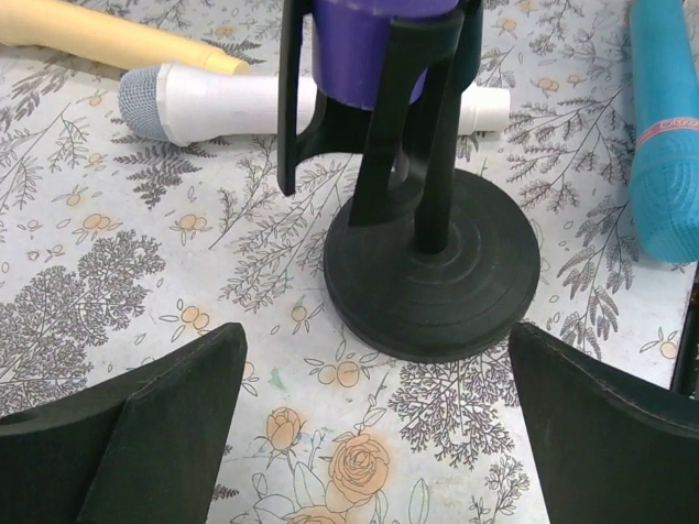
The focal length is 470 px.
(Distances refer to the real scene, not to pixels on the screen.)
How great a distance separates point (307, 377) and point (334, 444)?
34mm

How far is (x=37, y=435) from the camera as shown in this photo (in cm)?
6.3

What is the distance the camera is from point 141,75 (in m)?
0.29

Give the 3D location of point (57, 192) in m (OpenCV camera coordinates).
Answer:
(-0.183, -0.044, 0.311)

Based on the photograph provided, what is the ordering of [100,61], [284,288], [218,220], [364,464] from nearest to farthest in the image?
1. [364,464]
2. [284,288]
3. [218,220]
4. [100,61]

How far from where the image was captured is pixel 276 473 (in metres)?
0.21

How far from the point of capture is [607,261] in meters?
0.24

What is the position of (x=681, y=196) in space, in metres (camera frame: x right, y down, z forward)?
(0.155, -0.031, 0.208)

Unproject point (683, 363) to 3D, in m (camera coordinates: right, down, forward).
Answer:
(0.159, 0.048, 0.211)

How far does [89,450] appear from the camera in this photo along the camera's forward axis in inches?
2.86

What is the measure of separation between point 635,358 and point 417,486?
0.394 feet

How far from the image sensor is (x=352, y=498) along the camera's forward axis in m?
0.20

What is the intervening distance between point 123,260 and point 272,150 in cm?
11.0

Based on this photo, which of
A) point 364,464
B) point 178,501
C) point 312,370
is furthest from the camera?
point 312,370

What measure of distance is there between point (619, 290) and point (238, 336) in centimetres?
19.4

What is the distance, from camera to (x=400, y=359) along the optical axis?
9.03 inches

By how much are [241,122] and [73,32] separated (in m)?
0.16

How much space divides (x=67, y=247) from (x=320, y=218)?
0.15m

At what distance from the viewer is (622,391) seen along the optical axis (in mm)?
85

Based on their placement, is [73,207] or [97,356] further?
[73,207]

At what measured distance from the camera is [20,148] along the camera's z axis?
33.5cm

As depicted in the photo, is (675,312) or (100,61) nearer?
(675,312)

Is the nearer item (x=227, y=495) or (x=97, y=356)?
(x=227, y=495)
